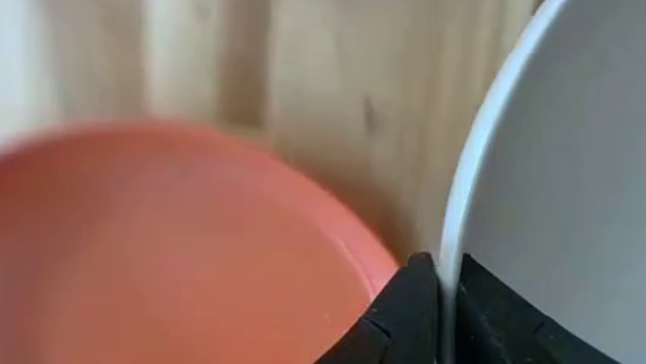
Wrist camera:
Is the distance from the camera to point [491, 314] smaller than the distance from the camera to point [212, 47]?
Yes
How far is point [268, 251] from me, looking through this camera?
The camera sees point [268, 251] at a depth of 20.0 cm.
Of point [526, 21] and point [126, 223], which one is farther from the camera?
Of point [126, 223] and point [526, 21], the more distant from the viewpoint is point [126, 223].
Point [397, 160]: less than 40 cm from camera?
Yes
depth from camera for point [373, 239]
In this image, the depth of point [373, 239] is roughly 16.6 cm.
